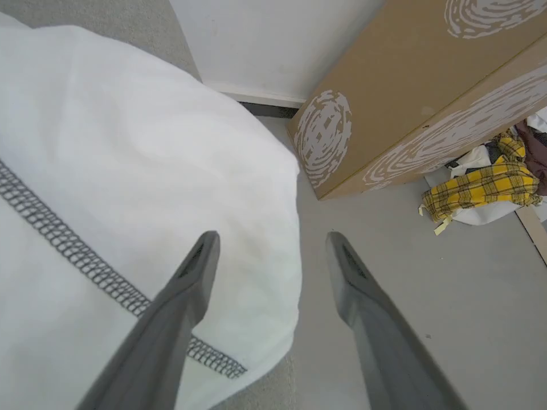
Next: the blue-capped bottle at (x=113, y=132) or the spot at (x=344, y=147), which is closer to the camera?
I don't see the blue-capped bottle anywhere in the frame.

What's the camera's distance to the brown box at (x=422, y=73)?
478 mm

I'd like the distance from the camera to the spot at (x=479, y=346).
803 mm

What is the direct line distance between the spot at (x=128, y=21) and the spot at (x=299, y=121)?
567 mm

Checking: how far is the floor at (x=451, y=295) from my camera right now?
839 mm

